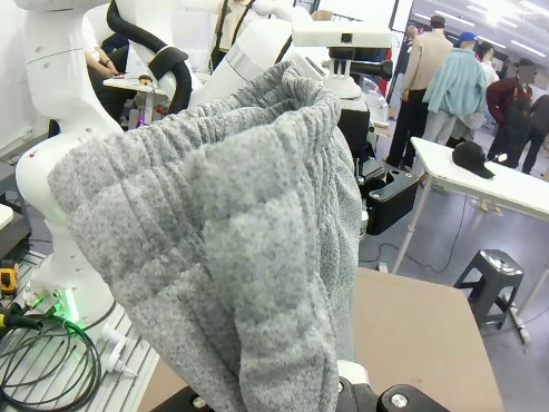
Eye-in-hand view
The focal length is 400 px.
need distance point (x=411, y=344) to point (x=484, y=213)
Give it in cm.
369 centimeters

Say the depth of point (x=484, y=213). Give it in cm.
381 centimeters

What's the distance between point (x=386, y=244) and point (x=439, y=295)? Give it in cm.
198 centimeters

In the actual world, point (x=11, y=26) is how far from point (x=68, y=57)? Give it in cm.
268 centimeters

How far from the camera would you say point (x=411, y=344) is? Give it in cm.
68 centimeters

